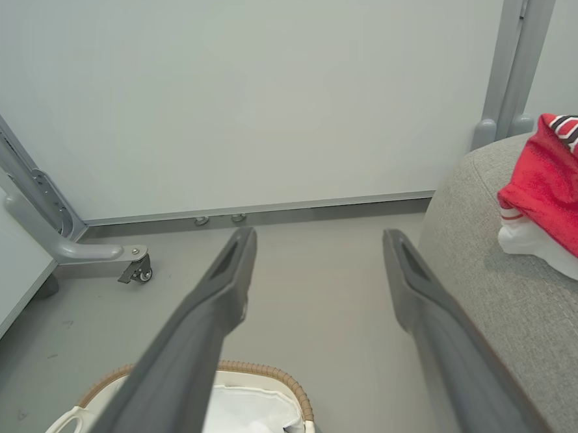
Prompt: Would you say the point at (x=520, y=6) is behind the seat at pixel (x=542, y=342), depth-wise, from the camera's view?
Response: Yep

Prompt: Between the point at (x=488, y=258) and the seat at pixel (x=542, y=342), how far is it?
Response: Roughly 8.1 cm

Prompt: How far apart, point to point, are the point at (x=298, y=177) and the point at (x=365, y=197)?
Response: Roughly 15.8 cm

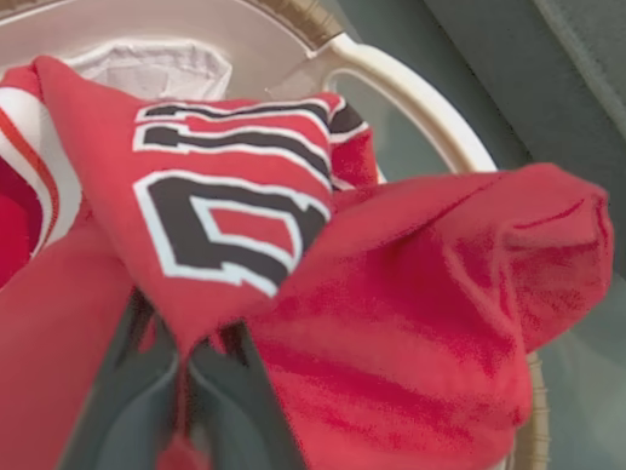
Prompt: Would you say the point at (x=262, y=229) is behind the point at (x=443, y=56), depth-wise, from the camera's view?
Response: Nope

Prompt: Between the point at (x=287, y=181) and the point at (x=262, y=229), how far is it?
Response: Roughly 1.6 cm

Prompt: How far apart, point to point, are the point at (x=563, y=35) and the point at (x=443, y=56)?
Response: Roughly 12.7 cm

